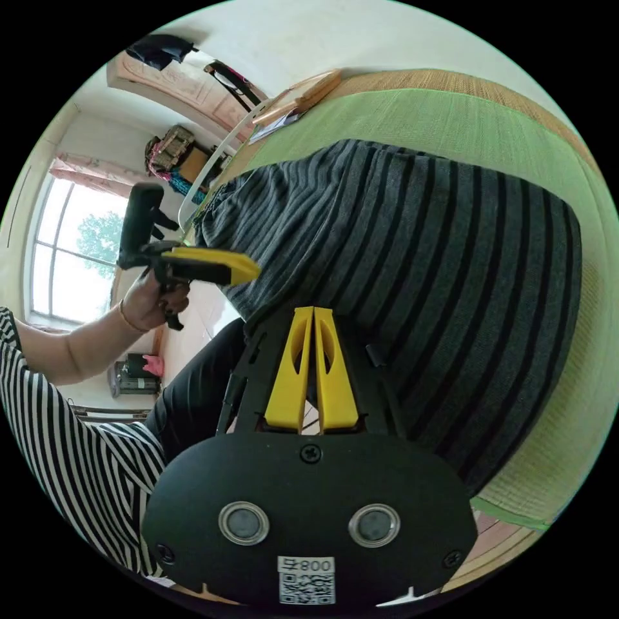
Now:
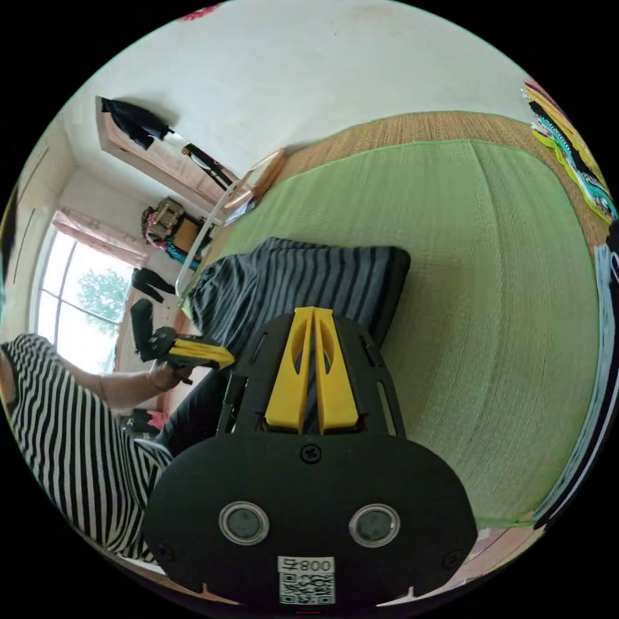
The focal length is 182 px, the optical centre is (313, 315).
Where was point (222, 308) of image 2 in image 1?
[247, 234]
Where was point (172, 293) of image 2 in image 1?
[174, 229]
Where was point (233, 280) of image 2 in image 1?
[268, 196]
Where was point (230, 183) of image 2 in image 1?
[258, 103]
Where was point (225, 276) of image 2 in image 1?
[254, 191]
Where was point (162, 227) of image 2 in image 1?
[167, 156]
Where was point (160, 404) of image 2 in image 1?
[157, 348]
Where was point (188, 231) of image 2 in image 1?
[197, 160]
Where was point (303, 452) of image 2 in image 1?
on the gripper
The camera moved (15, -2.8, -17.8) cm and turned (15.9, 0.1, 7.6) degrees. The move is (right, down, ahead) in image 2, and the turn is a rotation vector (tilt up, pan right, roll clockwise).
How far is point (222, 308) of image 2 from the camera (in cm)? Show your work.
Match in image 1: (247, 234)
Lens distortion: too large to triangulate
Depth by eye ≈ 60.1 cm
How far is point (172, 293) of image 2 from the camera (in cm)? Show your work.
Match in image 1: (174, 229)
Lens distortion: too large to triangulate
Depth by eye ≈ 280.9 cm
